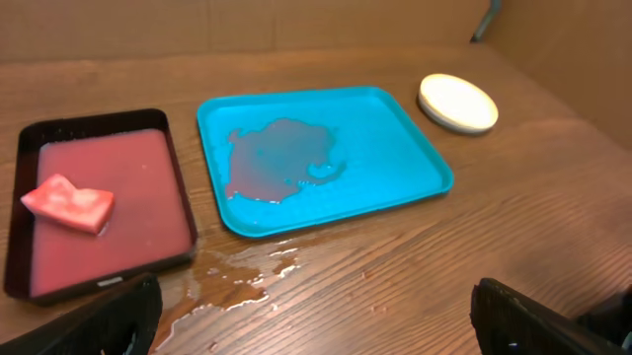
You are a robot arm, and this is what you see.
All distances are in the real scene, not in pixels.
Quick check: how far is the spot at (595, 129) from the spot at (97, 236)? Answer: approx 110.1 cm
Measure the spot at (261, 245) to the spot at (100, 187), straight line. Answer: Estimated: 23.8 cm.
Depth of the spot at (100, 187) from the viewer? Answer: About 44.1 cm.
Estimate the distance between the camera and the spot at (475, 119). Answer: Maybe 70.1 cm.
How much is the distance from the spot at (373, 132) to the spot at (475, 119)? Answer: Looks like 24.7 cm.
